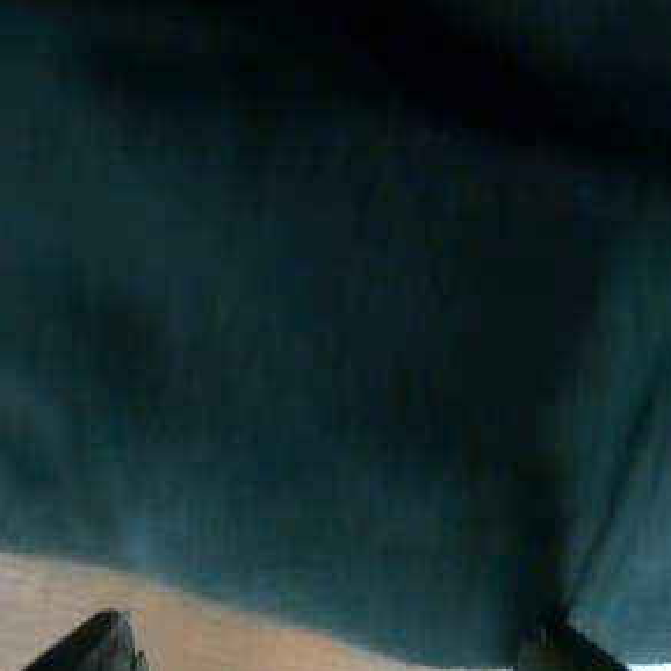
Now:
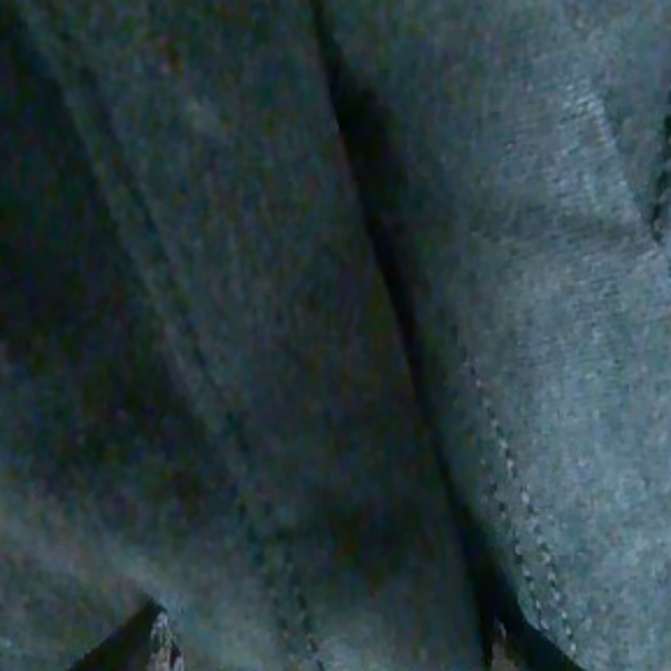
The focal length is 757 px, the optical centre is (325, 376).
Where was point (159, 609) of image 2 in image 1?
on the gripper
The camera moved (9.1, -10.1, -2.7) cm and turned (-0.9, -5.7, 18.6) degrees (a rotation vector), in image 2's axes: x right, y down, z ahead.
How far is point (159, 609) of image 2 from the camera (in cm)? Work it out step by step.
In image 1: it moves with the camera, so can't triangulate
Depth by eye ≈ 9.7 cm
